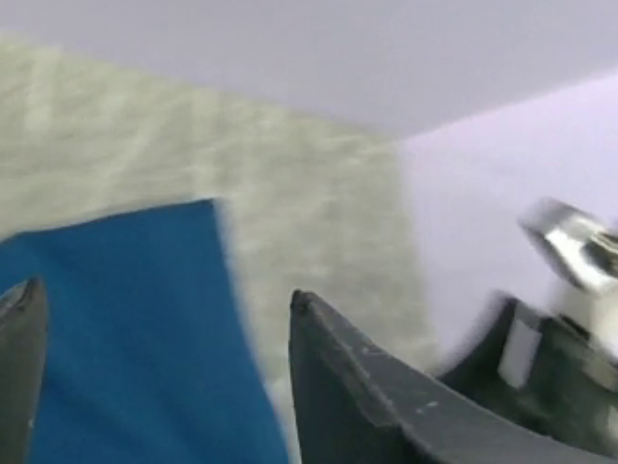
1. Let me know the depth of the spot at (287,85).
Close to 0.593m.
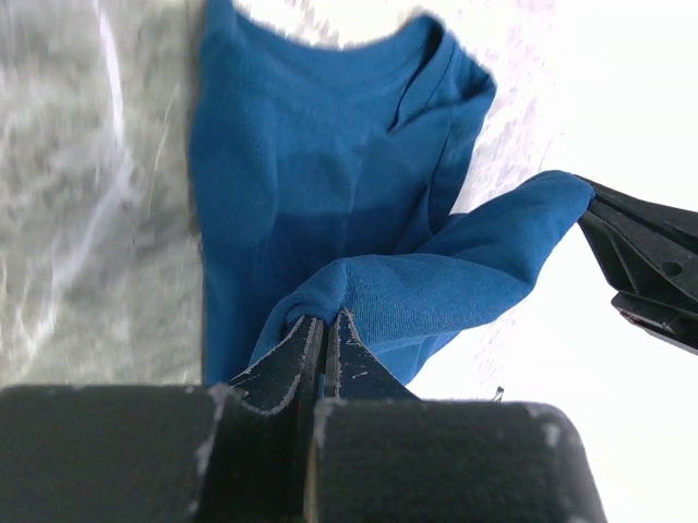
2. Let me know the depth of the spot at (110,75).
Close to 0.133m.
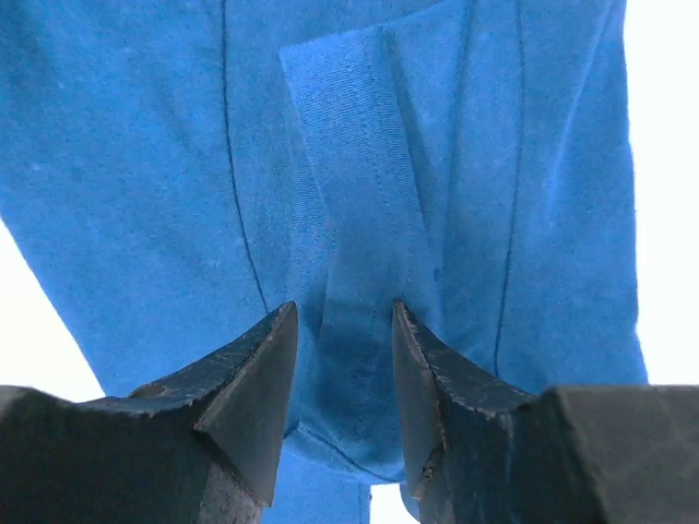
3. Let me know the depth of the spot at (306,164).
Close to 0.146m.
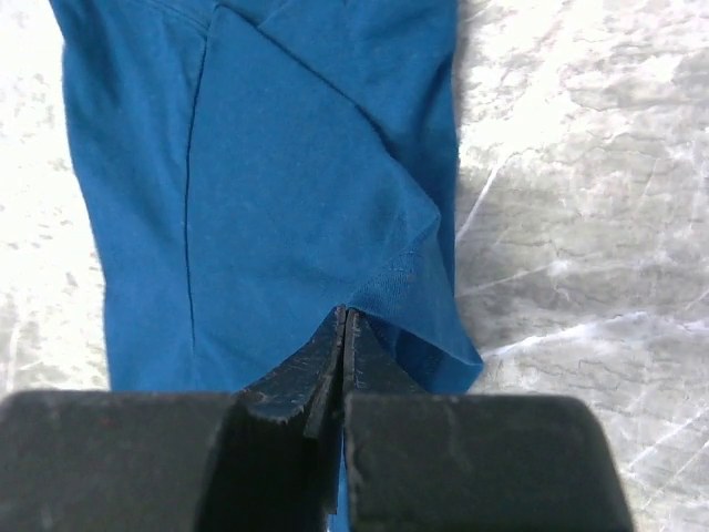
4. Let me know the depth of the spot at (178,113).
Close to 0.231m.
